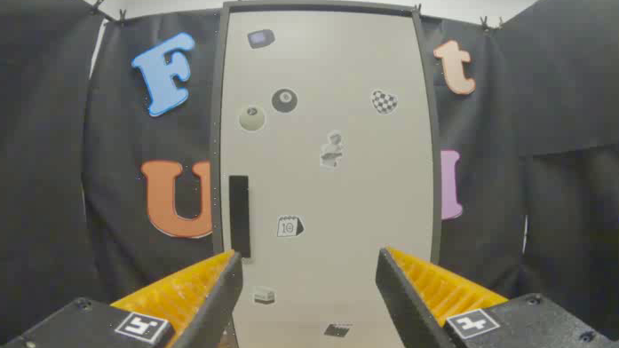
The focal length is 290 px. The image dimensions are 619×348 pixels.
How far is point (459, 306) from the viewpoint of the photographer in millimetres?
87

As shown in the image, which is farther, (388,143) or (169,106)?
(169,106)

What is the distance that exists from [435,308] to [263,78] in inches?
19.34

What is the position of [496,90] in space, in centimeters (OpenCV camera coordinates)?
(85.8, -39.7, 103.7)

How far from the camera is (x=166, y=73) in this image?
0.946m

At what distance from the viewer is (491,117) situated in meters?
1.063

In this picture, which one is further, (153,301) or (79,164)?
(79,164)

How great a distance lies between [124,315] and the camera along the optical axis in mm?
67

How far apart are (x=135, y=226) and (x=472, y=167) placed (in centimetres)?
137.2

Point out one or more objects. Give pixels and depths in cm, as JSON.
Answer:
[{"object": "shut shoe cabinet door", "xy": [335, 190], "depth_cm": 50.0}]

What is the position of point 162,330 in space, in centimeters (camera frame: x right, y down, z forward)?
(-4.3, 5.7, 6.5)

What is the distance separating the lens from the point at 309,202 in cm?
49.8

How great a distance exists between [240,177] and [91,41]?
1.026 meters

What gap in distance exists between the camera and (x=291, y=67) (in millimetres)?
490

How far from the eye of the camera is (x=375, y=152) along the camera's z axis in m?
0.502

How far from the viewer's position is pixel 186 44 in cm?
95.5

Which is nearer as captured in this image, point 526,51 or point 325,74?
point 325,74

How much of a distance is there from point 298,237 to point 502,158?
1.027 m
